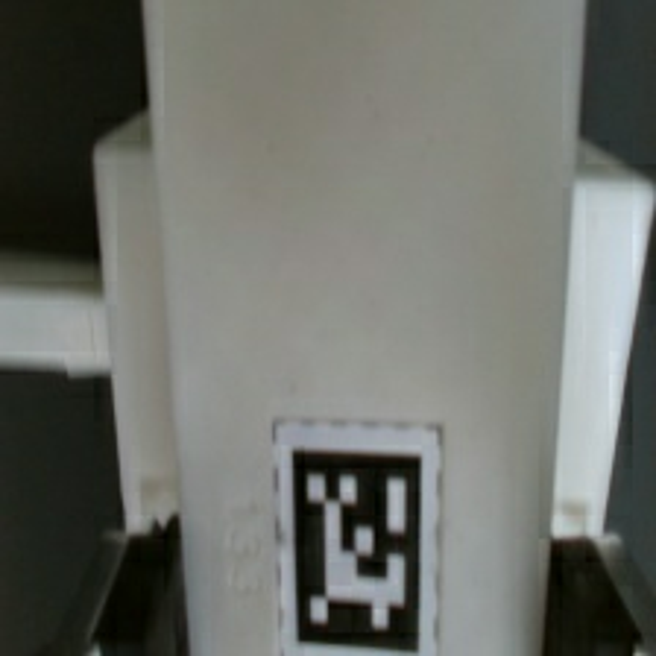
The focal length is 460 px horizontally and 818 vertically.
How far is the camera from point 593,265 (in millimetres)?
103

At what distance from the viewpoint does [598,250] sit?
10.2cm

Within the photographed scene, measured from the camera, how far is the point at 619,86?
20.9 centimetres

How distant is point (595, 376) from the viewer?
108mm

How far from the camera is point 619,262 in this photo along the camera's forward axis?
0.102m

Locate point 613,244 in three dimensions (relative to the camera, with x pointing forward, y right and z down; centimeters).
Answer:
(10.2, 6.1, -1.0)

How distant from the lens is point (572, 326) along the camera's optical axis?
106 millimetres

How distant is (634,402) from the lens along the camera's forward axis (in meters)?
0.251

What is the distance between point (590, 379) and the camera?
0.109 meters

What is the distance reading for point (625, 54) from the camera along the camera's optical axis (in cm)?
20.6

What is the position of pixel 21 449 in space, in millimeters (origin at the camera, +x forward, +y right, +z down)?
(248, -166, 38)
